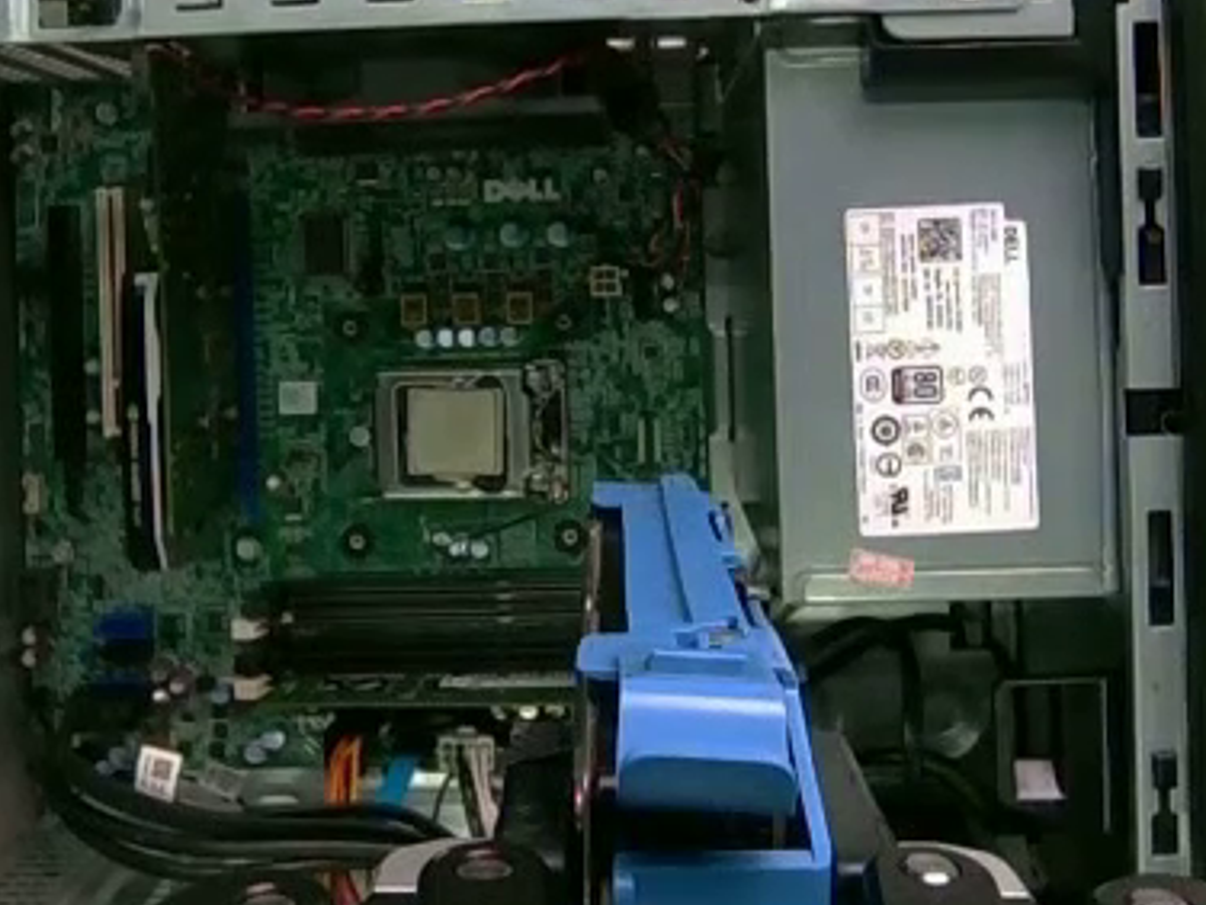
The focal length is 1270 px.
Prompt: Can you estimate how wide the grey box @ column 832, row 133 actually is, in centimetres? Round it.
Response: Roughly 8 cm

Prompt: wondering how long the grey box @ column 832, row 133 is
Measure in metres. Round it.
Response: Roughly 0.12 m

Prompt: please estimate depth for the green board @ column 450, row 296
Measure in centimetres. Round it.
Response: Roughly 44 cm

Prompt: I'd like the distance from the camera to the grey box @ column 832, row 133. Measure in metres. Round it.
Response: Roughly 0.30 m

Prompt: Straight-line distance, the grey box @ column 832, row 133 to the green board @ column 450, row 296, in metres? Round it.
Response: Roughly 0.18 m

